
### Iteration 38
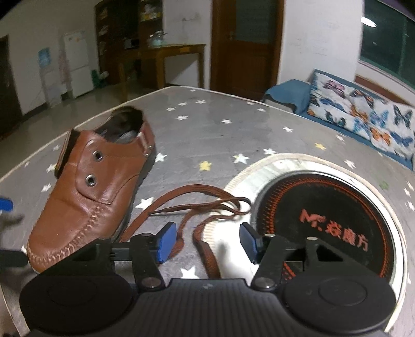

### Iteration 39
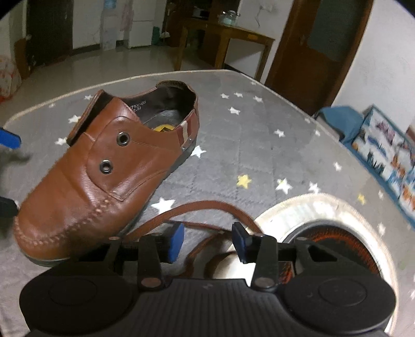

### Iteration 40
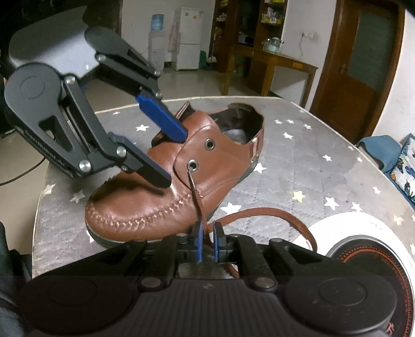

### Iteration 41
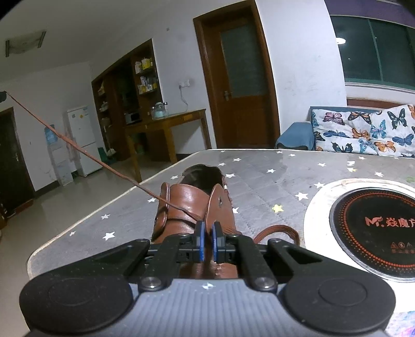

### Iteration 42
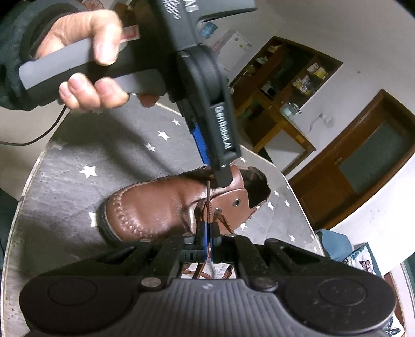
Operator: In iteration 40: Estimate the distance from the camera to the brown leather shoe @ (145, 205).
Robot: roughly 165 mm
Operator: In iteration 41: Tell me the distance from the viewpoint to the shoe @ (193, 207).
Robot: roughly 188 mm
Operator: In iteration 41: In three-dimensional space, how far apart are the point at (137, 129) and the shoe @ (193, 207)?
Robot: roughly 2203 mm
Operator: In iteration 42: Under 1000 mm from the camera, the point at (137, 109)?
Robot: yes
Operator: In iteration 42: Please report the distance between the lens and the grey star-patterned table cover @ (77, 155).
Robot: roughly 224 mm
